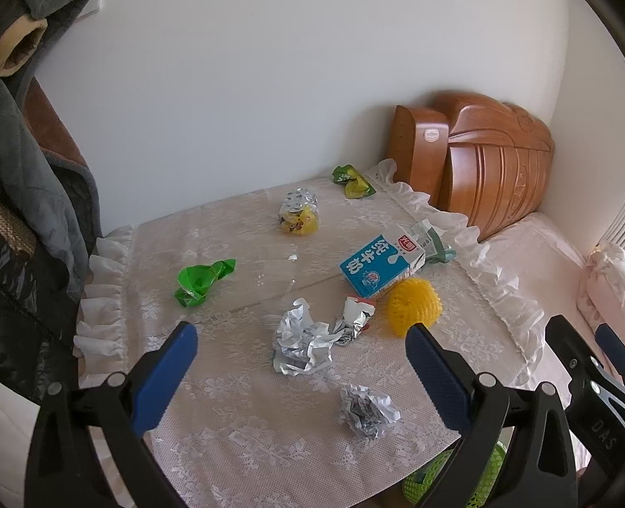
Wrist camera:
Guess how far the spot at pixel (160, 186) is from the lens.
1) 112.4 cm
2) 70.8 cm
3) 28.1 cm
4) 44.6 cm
4
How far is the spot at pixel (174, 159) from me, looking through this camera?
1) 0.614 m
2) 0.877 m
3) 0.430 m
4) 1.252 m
3
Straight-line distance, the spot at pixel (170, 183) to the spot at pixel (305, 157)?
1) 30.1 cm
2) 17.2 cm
1
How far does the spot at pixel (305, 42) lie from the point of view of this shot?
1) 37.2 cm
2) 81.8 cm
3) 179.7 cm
1
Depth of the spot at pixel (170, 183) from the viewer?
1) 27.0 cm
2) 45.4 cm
2
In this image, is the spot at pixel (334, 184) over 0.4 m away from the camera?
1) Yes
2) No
1
